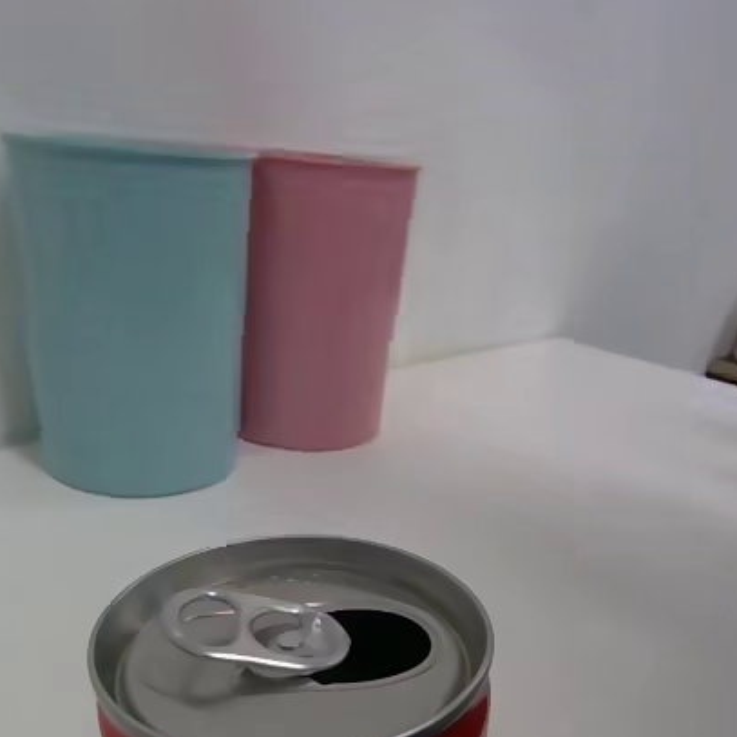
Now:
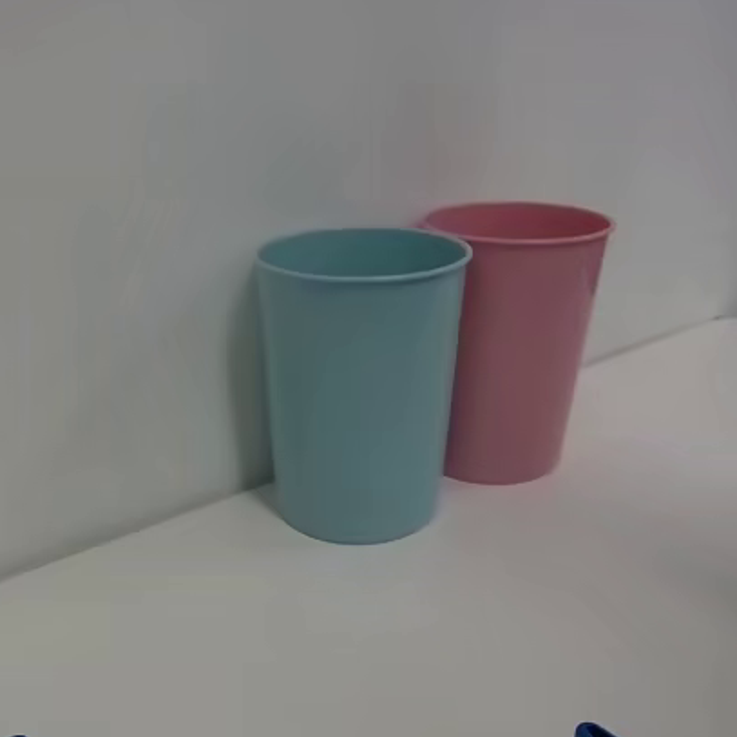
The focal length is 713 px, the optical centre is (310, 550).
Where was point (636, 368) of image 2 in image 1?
[466, 367]
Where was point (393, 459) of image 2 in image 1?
[167, 391]
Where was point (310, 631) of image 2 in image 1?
[42, 581]
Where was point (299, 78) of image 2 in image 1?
out of view
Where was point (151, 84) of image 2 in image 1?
out of view
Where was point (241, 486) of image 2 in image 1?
[4, 438]
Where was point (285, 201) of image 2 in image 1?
[50, 93]
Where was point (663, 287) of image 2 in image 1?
[492, 291]
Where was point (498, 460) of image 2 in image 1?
[305, 423]
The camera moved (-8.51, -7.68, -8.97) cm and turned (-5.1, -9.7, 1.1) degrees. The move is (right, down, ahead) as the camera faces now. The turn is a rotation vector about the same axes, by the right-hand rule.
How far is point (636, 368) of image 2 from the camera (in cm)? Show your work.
Same point in image 1: (466, 367)
Lens distortion: small
With the camera's turn undone = (466, 367) rotated by (5.1, 9.7, -1.1) degrees = (601, 281)
Shift in y = 281 - 368 = -87 px
Pixels from centre = 281 - 550 = -269 px
Depth = (focal length * move down - pixels from centre * move ahead) / shift = (713 * (-7.68) - (-269) * (-8.97)) / (-87) = (-5475.84 - 2412.93) / (-87) = -7888.77 / (-87) = 90.7 cm
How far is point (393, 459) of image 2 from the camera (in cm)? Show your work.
Same point in image 1: (167, 391)
Lens distortion: small
With the camera's turn undone = (167, 391) rotated by (5.1, 9.7, -1.1) degrees = (284, 328)
Shift in y = 328 - 459 = -131 px
Pixels from centre = 328 - 550 = -222 px
Depth = (focal length * move down - pixels from centre * move ahead) / shift = (713 * (-7.68) - (-222) * (-8.97)) / (-131) = (-5475.84 - 1991.34) / (-131) = -7467.18 / (-131) = 57.0 cm
